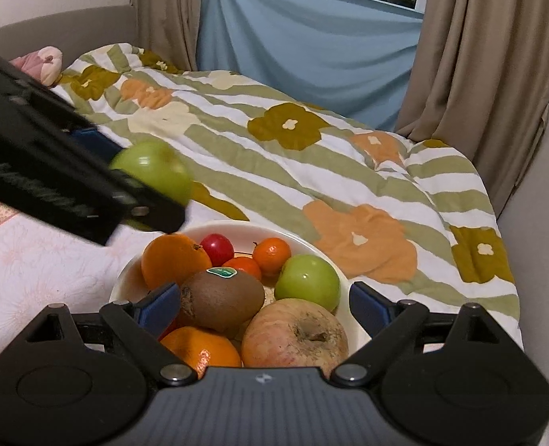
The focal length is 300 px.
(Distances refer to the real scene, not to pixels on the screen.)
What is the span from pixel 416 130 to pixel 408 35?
45.7 cm

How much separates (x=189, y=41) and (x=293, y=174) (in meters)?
1.123

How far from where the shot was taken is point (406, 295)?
532 mm

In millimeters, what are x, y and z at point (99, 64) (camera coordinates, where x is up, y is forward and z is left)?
(710, 1028, 778)

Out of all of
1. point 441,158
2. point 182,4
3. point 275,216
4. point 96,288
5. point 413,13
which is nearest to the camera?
point 96,288

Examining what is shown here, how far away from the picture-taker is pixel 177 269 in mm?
208

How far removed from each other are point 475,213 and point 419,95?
20.79 inches

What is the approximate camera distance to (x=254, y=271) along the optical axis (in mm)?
243

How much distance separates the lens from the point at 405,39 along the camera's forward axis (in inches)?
41.15

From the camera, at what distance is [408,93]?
104.1 centimetres

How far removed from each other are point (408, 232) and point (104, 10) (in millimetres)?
1649

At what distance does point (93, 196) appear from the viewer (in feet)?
0.256

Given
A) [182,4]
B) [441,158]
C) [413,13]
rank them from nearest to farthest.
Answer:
[441,158], [413,13], [182,4]

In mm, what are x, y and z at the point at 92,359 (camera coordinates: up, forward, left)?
(-31, 54, 41)

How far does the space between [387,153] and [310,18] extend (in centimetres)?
77.9

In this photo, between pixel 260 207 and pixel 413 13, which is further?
pixel 413 13

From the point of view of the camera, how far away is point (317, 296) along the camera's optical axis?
22.1 centimetres

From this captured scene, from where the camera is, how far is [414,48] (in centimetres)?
104.9

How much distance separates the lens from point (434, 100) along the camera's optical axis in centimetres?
89.9

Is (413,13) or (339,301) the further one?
(413,13)

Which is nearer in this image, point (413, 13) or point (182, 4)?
point (413, 13)

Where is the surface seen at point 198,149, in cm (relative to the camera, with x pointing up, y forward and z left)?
(20.2, 78.6, 20.7)

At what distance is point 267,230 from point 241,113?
0.783 metres
